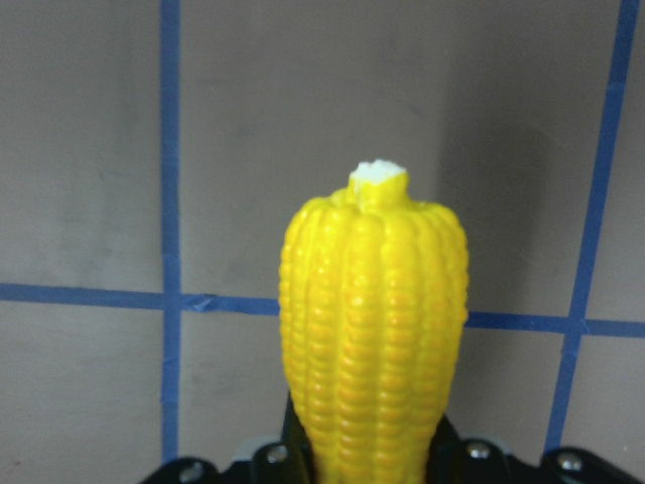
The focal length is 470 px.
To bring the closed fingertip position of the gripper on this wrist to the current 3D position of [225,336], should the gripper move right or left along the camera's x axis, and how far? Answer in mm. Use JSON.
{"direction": "left", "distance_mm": 69}

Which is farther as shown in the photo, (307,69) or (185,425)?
(185,425)

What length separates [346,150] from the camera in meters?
0.251

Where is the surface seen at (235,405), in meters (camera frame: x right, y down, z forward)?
(-0.053, 0.097, 0.280)

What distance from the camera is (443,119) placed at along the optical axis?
24.9cm

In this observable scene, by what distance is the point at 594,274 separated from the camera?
270 mm

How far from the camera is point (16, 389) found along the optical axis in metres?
0.273

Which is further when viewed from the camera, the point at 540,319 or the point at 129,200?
the point at 540,319

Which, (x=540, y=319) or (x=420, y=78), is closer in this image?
(x=420, y=78)

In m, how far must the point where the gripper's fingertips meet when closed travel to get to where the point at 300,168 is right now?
0.137

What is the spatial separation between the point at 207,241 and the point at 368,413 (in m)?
0.171

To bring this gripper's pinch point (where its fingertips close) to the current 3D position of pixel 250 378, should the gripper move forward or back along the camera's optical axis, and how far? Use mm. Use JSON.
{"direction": "forward", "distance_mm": 116}

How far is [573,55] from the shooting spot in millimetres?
245

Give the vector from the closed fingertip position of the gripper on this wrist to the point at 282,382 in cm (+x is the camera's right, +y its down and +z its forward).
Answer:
(-3.7, 2.5, 11.7)

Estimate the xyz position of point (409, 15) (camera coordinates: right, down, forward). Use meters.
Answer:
(0.044, -0.116, 0.238)

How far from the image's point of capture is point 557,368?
0.925ft

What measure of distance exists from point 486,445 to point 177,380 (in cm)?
20.6

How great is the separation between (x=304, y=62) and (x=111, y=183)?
12.1 centimetres

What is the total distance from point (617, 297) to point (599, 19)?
155mm

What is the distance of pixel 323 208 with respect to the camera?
0.114 metres

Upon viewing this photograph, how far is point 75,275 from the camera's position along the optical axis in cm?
26.0

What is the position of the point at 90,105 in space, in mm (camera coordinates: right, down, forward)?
(-121, -72, 242)

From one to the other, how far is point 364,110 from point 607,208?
148 mm

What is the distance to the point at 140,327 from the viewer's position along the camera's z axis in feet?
0.879

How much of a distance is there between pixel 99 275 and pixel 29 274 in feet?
0.126
